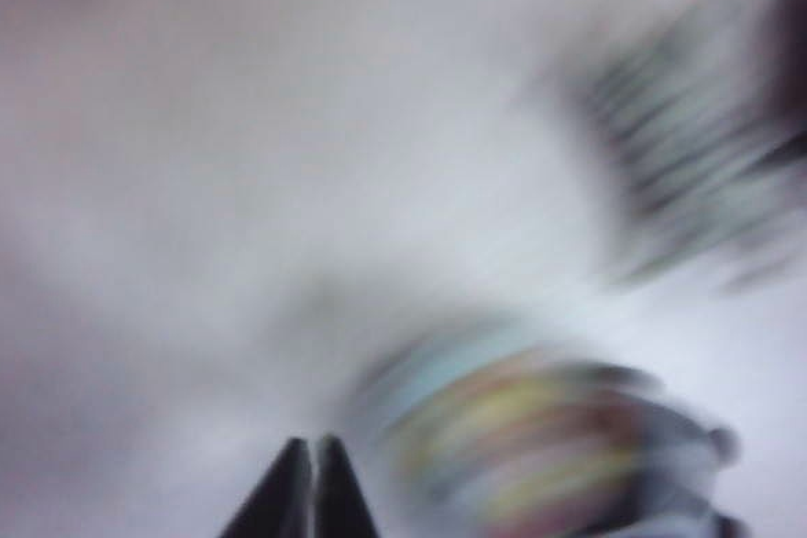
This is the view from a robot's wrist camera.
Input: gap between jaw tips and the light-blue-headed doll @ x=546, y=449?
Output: 50 millimeters
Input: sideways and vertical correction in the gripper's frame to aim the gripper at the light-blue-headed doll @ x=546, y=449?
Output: right 42 millimeters and down 20 millimeters
